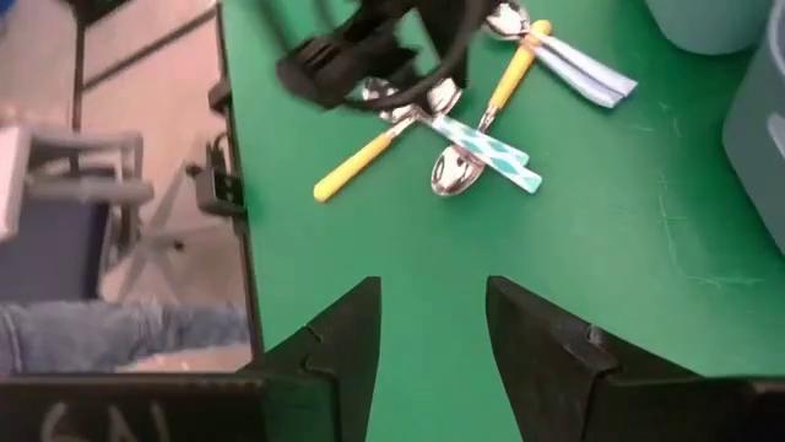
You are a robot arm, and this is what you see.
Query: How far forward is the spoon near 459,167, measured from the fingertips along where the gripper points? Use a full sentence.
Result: Moving straight along its axis, the tool tip reaches the level of the spoon near 459,167 after 24.8 centimeters.
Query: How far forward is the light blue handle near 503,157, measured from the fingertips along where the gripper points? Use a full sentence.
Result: Moving straight along its axis, the tool tip reaches the level of the light blue handle near 503,157 after 24.4 centimeters.
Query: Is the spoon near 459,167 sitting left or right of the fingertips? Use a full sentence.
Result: To grasp the spoon near 459,167, the jaws have to slide right.
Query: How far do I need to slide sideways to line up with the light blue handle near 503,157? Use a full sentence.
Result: To be in line with the light blue handle near 503,157, the fingertips should slide 8.1 centimeters right.
